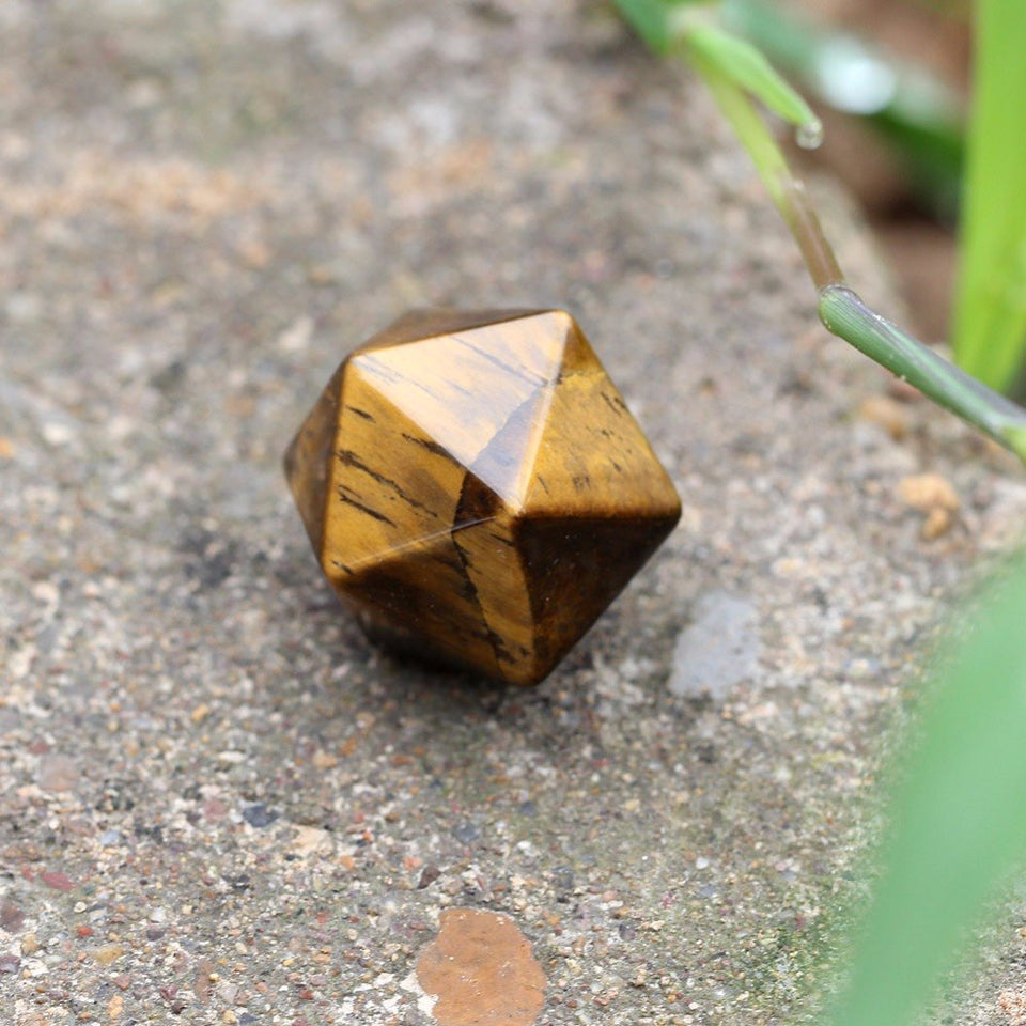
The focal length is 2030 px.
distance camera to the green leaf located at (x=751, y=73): 11.9 cm
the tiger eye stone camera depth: 10.2 cm
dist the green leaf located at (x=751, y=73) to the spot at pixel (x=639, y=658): 3.5 cm
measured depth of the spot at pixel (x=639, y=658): 11.7 cm
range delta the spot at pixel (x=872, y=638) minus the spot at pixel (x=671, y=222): -2.2 cm
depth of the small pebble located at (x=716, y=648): 11.7 cm
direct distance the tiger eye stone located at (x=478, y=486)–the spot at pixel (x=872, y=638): 2.9 cm
